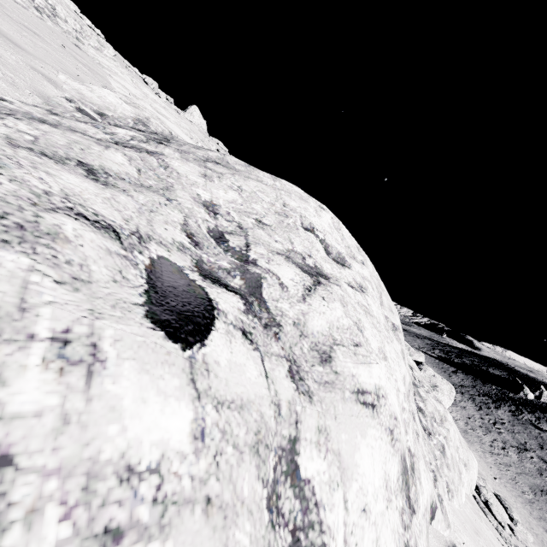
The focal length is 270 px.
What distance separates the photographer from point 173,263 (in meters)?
2.62

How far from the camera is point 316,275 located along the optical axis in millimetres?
4242

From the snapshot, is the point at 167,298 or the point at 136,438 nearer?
the point at 136,438

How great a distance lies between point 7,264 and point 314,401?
2.55m

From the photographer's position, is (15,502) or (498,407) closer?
(15,502)

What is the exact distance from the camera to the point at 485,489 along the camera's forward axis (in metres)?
11.3

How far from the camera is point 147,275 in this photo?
222 centimetres

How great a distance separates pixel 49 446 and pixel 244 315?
177 centimetres

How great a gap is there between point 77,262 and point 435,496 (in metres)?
6.01

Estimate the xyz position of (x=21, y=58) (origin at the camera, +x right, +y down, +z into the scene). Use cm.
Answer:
(-423, -362, 460)

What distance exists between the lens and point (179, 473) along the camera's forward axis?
56.5 inches

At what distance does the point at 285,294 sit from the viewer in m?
3.48

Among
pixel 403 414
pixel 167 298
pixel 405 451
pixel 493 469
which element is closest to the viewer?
pixel 167 298

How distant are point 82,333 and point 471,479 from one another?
41.5 ft

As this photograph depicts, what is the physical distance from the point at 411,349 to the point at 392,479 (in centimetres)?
1703

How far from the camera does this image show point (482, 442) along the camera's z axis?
102 feet

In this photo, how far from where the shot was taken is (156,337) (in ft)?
5.52

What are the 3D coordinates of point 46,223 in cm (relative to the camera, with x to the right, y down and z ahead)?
(-141, -31, 170)

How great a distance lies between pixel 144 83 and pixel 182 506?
2422cm

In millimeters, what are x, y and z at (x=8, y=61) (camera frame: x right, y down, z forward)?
(-3963, -3169, 4098)

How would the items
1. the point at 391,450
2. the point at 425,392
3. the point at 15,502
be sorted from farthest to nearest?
the point at 425,392, the point at 391,450, the point at 15,502

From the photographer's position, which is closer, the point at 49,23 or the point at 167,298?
the point at 167,298

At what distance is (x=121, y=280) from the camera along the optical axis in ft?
6.39
